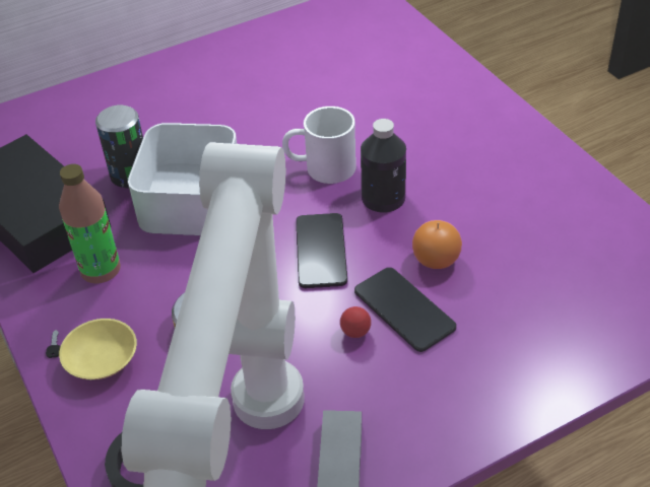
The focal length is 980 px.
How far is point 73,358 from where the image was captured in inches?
51.89

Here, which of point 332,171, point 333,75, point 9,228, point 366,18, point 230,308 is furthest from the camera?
point 366,18

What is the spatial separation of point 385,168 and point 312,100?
32.4 cm

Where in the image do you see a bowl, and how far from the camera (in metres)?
[98, 349], 1.333 metres

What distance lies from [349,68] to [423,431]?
0.786 meters

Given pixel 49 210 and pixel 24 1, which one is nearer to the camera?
pixel 49 210

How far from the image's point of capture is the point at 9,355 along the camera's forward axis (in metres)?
2.208

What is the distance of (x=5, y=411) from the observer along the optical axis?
82.67 inches

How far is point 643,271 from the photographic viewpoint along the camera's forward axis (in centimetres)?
139.5

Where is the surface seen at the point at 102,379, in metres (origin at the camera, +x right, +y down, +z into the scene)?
(-0.297, 0.182, 1.301)

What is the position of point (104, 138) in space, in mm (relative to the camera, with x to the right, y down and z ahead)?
(-339, -161, 1501)

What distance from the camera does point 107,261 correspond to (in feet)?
4.609

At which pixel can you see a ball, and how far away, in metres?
(355, 322), 1.303 metres

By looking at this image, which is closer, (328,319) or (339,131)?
(328,319)

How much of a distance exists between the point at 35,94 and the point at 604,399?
3.674ft

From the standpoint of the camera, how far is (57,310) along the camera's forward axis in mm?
1391

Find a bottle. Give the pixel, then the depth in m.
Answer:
(87, 227), 1.347 m

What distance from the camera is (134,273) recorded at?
1437 mm

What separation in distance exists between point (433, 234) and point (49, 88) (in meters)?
0.808

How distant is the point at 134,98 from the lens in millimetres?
1739

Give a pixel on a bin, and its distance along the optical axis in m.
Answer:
(173, 170), 1.591 m
